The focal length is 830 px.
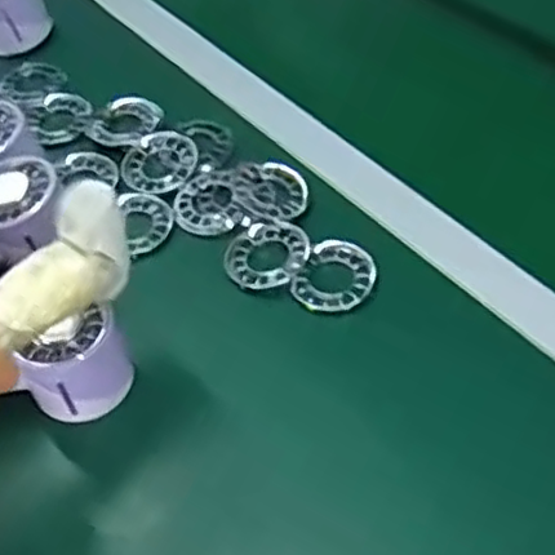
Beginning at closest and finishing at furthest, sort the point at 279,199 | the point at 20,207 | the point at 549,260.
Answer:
the point at 20,207
the point at 279,199
the point at 549,260

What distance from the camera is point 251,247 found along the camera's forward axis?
587mm

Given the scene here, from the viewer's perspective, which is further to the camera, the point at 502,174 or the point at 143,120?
the point at 502,174

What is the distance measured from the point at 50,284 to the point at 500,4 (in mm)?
944

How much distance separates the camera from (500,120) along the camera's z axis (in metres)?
1.105

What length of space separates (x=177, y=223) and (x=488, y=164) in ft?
2.094

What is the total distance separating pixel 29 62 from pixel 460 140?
24.16 inches

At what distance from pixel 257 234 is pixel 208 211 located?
0.149 ft

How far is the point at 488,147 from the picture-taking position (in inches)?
44.14

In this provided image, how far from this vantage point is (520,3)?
1158 mm

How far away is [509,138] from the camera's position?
3.629ft

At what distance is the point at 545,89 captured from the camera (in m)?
1.075

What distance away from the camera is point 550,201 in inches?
43.20

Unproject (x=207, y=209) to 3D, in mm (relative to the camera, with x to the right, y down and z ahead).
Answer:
(-51, -49, 608)

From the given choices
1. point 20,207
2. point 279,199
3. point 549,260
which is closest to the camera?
point 20,207

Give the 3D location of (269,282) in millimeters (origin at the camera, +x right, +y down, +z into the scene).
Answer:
(-6, 3, 560)

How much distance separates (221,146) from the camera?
2.146 feet

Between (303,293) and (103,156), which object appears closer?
(303,293)

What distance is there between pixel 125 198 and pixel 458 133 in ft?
2.134

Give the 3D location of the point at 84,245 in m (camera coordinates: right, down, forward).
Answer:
(-0.102, -0.017, 0.440)

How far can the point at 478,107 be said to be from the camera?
1.120m

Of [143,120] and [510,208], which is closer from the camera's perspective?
[143,120]

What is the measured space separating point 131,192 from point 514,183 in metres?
0.649
